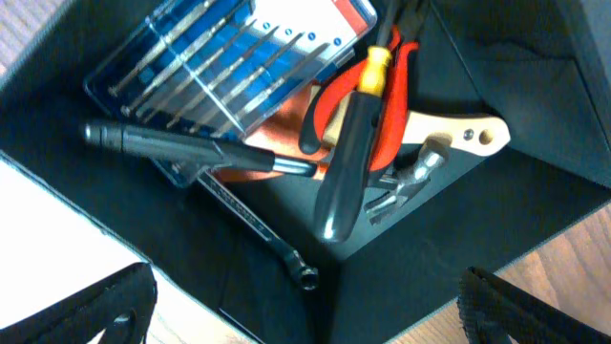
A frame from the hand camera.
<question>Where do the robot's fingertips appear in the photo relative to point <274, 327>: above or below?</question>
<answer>Above</answer>
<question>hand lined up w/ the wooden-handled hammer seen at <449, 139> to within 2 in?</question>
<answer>No</answer>
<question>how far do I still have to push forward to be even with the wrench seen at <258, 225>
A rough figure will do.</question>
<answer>About 9 cm</answer>
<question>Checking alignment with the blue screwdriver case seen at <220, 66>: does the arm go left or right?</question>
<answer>Left</answer>
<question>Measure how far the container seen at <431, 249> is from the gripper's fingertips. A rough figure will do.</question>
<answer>About 12 cm</answer>
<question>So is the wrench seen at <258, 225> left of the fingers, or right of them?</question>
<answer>Left</answer>
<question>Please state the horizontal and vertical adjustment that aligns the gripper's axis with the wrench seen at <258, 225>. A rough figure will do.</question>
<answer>3 cm left / 4 cm down</answer>
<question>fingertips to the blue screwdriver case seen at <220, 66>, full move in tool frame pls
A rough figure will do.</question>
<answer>4 cm left / 5 cm up / 9 cm forward</answer>
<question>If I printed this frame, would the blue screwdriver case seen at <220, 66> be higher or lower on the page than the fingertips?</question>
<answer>Higher</answer>
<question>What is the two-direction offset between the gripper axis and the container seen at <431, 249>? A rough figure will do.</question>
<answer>7 cm right / 5 cm down</answer>
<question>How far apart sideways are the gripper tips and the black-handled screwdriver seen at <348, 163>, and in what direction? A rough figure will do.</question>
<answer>2 cm right</answer>
